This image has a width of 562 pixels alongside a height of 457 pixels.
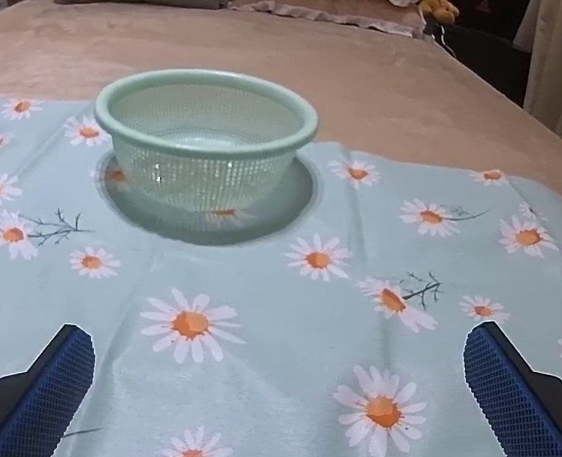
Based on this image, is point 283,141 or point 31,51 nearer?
point 283,141

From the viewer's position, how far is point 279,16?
4.582ft

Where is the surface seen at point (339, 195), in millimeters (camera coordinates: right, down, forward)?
(57, -33, 455)

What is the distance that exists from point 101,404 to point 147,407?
0.027m

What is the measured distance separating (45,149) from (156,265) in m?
0.215

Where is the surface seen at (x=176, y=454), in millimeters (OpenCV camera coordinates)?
(-55, 122, 224)

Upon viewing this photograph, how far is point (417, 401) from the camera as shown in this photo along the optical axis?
0.874ft

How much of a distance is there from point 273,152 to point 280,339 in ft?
0.482

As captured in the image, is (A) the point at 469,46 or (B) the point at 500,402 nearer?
(B) the point at 500,402

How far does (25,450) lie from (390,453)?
217mm

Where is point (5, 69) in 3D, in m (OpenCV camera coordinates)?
(-0.477, -0.268, 0.665)

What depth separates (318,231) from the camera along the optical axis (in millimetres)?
408

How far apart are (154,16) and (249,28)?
0.275m

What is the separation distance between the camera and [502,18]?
175.6 centimetres

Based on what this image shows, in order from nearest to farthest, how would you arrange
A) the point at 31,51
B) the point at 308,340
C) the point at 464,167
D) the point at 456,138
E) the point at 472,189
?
the point at 308,340, the point at 472,189, the point at 464,167, the point at 456,138, the point at 31,51

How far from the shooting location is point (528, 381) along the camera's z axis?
0.270ft

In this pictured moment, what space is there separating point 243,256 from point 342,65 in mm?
672

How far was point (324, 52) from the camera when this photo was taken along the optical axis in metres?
0.982

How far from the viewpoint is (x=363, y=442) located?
241mm

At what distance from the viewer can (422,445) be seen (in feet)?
0.792

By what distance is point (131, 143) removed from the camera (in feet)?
1.122

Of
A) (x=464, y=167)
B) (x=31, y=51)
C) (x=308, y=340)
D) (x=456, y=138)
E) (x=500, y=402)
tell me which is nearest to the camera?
(x=500, y=402)
